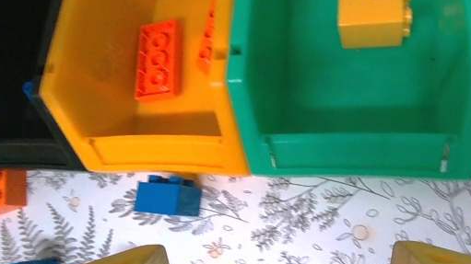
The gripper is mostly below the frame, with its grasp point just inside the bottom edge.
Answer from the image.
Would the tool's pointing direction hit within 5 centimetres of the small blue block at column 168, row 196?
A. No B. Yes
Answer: A
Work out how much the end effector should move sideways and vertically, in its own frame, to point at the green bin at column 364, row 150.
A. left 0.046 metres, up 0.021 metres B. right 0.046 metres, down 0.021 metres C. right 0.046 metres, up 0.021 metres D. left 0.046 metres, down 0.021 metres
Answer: B
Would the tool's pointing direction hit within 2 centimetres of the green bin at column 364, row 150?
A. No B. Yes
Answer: A
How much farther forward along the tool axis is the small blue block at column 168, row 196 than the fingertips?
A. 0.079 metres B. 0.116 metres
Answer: B
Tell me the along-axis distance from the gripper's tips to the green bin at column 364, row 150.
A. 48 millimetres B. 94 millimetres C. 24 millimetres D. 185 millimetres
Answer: B
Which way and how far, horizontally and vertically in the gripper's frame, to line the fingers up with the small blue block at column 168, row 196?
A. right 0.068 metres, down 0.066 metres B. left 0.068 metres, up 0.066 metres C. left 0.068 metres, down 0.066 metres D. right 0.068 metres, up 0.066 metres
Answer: C
